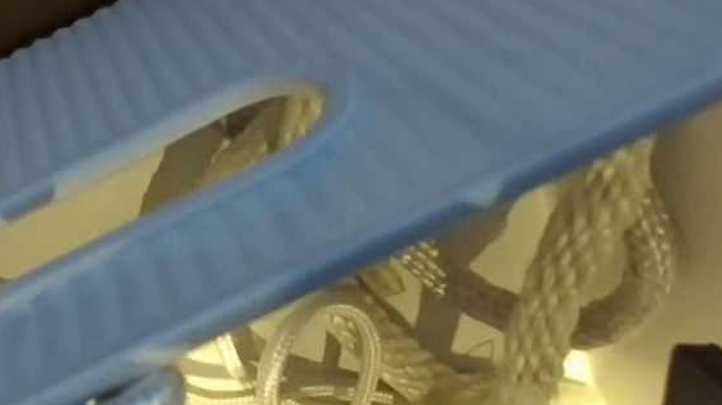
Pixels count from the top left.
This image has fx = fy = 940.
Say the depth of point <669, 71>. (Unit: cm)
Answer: around 14.5 centimeters
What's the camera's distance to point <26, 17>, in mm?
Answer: around 255 millimeters
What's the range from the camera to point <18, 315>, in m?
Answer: around 0.144 meters
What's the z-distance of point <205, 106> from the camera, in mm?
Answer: around 189 millimeters
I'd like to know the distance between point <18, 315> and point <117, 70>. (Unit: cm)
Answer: around 8.8 centimeters
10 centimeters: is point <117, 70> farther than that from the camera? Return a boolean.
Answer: true
